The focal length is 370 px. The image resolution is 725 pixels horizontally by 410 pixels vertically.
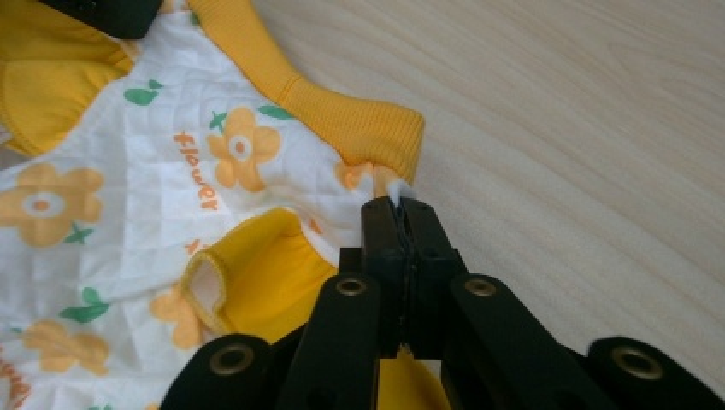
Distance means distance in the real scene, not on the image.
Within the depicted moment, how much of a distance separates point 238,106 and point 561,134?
0.125 m

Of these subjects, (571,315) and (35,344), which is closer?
(35,344)

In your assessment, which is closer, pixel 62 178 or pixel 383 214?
pixel 383 214

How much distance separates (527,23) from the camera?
0.558ft

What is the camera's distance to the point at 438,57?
0.547ft

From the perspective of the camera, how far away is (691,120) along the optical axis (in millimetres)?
150

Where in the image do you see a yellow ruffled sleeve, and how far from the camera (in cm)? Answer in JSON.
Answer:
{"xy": [247, 274], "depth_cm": 10.1}

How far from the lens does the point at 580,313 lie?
0.425 feet

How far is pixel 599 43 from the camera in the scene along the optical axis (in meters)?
0.164

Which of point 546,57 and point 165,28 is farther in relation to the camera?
point 546,57

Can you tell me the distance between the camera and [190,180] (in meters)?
0.122

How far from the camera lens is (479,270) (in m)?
0.136

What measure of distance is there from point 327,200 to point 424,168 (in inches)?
2.62

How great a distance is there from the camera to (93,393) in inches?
3.80

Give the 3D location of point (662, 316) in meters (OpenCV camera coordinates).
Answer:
(0.104, 0.039, 0.128)

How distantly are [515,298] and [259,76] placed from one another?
0.357 ft

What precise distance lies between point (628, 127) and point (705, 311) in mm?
73

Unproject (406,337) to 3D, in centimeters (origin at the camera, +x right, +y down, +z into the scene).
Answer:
(0.9, 2.8, 7.9)
